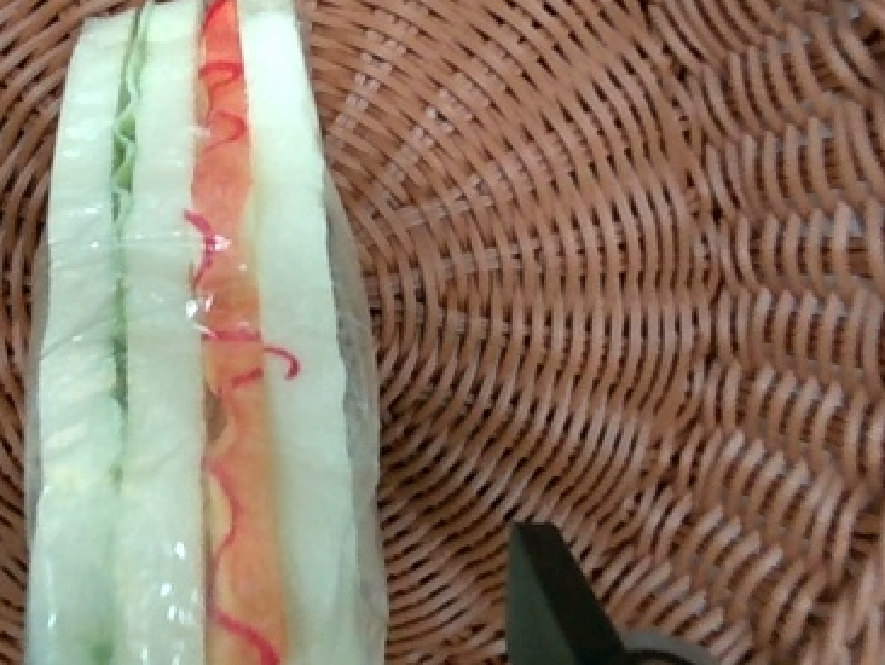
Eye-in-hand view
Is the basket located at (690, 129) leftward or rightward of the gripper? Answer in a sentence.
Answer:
Compared with the jaws, the basket located at (690, 129) is off to the right.
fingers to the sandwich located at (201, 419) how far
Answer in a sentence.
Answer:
Distance from the claw tips to the sandwich located at (201, 419) is estimated at 3.5 centimeters.
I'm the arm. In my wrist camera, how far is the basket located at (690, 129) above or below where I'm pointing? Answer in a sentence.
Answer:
In the gripper frame, the vertical correction needed to align with the basket located at (690, 129) is 6.8 centimeters up.
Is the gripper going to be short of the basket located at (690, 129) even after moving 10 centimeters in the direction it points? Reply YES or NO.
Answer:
NO
